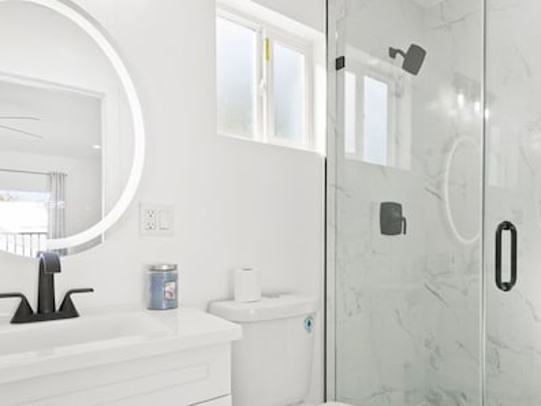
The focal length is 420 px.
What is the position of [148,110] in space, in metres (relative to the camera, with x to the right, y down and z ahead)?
(-0.39, -0.30, 1.46)

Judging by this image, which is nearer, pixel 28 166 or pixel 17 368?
pixel 17 368

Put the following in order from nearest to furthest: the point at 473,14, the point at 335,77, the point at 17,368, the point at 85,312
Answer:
the point at 17,368, the point at 85,312, the point at 473,14, the point at 335,77

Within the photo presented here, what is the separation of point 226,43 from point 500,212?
1.29 metres

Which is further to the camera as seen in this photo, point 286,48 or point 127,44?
point 286,48

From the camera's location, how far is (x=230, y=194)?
5.31ft

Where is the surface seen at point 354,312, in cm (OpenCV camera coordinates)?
(39, 50, 185)

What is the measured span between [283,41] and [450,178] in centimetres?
99

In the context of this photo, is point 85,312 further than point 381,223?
No

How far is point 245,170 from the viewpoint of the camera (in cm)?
166

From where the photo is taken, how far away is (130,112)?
56.6 inches

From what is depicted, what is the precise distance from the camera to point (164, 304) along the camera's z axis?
1338 millimetres

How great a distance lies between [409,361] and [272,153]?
1.06 meters

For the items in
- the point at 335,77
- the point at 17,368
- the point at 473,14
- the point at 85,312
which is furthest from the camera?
the point at 335,77

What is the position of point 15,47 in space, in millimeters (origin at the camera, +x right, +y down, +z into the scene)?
(-698, -430, 1307)

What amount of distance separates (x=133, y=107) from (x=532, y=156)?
137 centimetres

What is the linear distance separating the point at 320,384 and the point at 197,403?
3.20 ft

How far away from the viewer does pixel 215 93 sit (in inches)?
63.2

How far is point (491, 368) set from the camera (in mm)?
1414

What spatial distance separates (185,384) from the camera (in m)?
1.02

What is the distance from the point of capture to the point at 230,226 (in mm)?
1611

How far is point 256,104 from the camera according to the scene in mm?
1887

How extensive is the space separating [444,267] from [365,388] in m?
0.68
